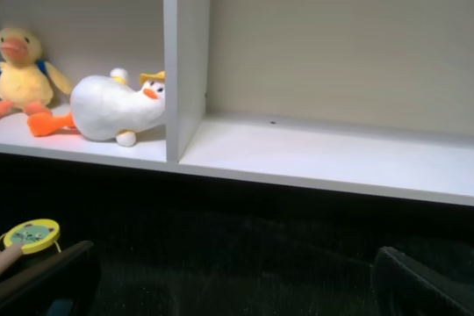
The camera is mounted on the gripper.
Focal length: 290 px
Input: how far is the yellow duck at column 17, row 61 away from the gripper tips
Tell me briefly.
Output: Distance is 43.4 cm.
Input: What forward advance puts the fingertips level with the white duck at column 115, row 104? Tell me briefly.
Output: It's 21.5 cm.
Input: am i left of the white duck at column 115, row 104
(yes/no)
Output: No
Input: Relative to the hand, does the small green-faced rattle drum at column 17, row 243 fall on the left or right? Tell me briefly.
Output: Going by the photo, left.
Input: Suppose you drive the end effector forward by 6.3 cm. Would you still come up short of the small green-faced rattle drum at column 17, row 243? (yes/no)
Output: Yes
